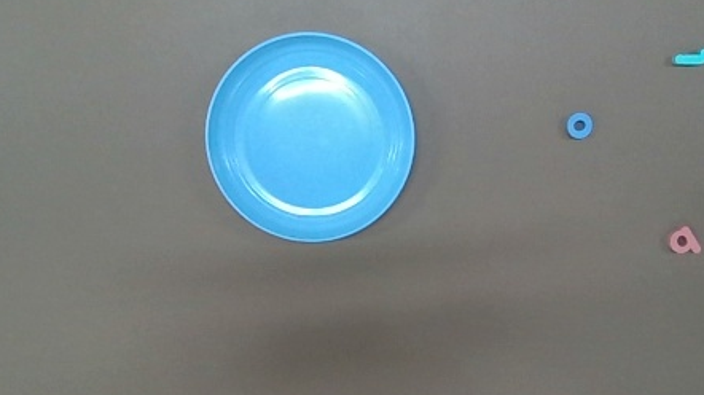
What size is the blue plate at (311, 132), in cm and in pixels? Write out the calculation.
Physical size: about 19.9 cm
Edges: (309, 32), (309, 241)
Size in the image = 241 - 32 = 209 px
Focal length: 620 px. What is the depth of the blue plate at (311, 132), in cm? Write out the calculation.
Depth = focal length * physical size / size in the image = 620 * 19.9 / 209 = 59.0 cm
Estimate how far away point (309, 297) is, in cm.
63.6
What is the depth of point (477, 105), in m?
0.603
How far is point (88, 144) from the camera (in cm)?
60.8
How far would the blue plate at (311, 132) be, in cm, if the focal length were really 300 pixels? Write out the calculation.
Depth = focal length * physical size / size in the image = 300 * 19.9 / 209 = 28.6 cm
